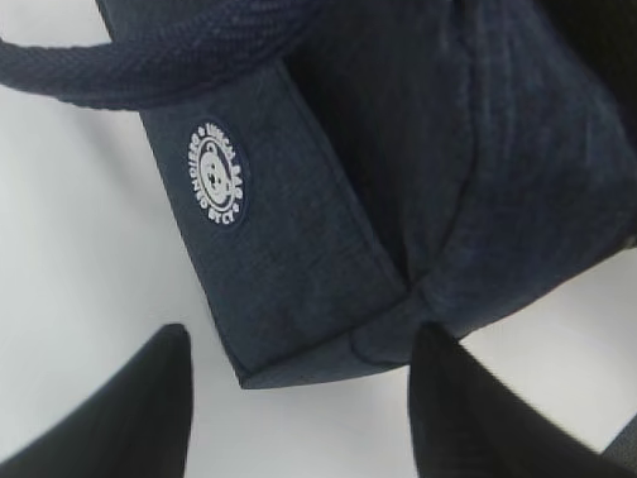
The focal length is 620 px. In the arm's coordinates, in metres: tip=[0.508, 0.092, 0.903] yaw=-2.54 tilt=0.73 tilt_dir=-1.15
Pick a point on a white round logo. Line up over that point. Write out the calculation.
White round logo: at (216, 173)
Spot straight below the gripper: (243, 409)
Gap right in the picture ≈ -0.018 m
Gap up in the picture ≈ 0.072 m
Picture right, in the arm's axes = (cos(yaw), sin(yaw)) = (cos(-2.54), sin(-2.54)) = (-0.824, -0.566)
Picture up, in the arm's axes = (-sin(yaw), cos(yaw)) = (0.566, -0.824)
Move = gap right * picture right + gap up * picture up = -0.018 * (-0.824, -0.566) + 0.072 * (0.566, -0.824) = (0.056, -0.049) m
Goal = tip + move = (0.508, 0.092) + (0.056, -0.049) = (0.564, 0.043) m
Length of the move = sqrt(0.056^2 + (-0.049)^2) = 0.074 m
Lined up to begin with (within 0.02 m)? 0.074 >= 0.02, so no
